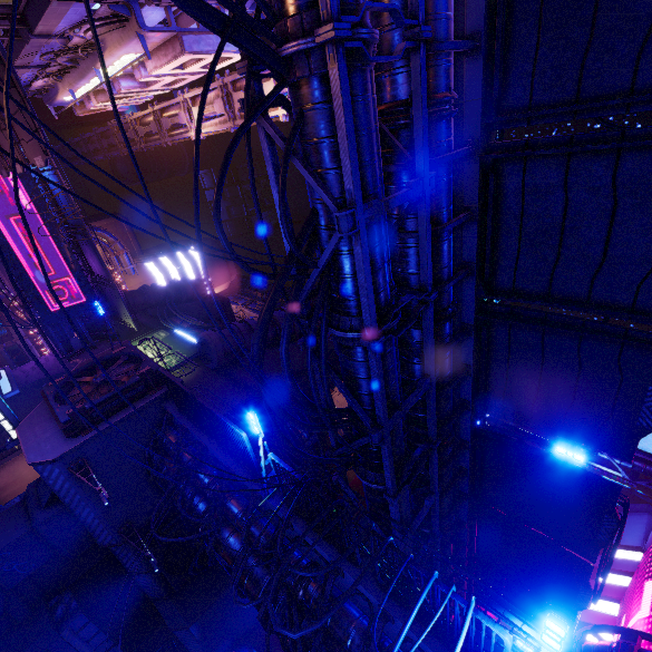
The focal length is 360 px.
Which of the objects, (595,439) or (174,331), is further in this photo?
(174,331)

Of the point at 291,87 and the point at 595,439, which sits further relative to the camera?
the point at 595,439

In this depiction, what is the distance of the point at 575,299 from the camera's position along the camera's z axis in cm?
889

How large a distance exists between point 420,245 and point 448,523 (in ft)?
40.3

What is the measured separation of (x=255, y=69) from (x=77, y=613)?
22843mm

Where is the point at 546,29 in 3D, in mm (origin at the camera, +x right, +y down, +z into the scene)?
(4325, -5816, 6857)

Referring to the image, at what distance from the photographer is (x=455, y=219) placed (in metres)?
8.63

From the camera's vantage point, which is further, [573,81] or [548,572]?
[548,572]

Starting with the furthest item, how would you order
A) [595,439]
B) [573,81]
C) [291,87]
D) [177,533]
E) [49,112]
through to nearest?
[49,112]
[177,533]
[595,439]
[573,81]
[291,87]

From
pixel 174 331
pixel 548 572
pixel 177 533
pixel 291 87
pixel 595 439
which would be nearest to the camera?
pixel 291 87

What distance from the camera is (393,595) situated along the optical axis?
839cm

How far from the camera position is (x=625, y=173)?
7135mm

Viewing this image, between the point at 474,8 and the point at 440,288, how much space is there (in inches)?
227

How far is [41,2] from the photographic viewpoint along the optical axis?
37.7 feet

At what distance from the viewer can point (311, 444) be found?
28.2 metres

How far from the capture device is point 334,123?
5.67 meters

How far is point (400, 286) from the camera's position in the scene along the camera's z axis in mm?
9383

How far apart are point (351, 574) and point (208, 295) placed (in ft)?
125

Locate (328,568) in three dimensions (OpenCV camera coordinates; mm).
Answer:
(45, 4761, 7108)

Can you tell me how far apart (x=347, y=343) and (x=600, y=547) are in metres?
11.8

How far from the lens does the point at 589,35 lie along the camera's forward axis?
257 inches

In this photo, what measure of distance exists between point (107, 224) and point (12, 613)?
56.2m

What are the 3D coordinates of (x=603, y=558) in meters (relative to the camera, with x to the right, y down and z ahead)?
(8.27, 6.92, 10.76)
